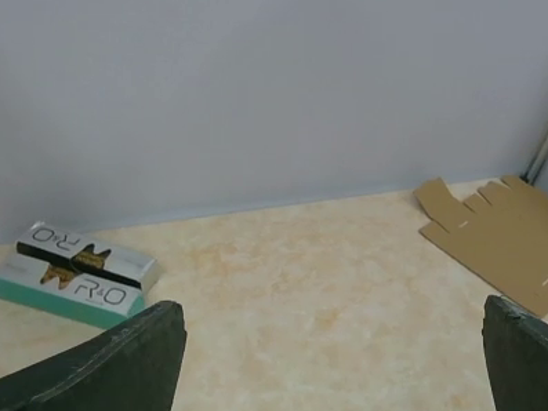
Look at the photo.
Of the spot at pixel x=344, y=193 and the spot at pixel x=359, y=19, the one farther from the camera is the spot at pixel x=344, y=193.
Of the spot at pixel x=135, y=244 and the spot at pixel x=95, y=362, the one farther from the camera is the spot at pixel x=135, y=244.
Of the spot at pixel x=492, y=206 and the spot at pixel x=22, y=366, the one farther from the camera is the spot at pixel x=492, y=206.
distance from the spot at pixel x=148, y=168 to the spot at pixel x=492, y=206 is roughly 0.636 meters
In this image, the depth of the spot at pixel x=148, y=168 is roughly 0.833 meters.
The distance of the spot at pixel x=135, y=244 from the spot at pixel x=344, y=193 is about 0.380 meters.
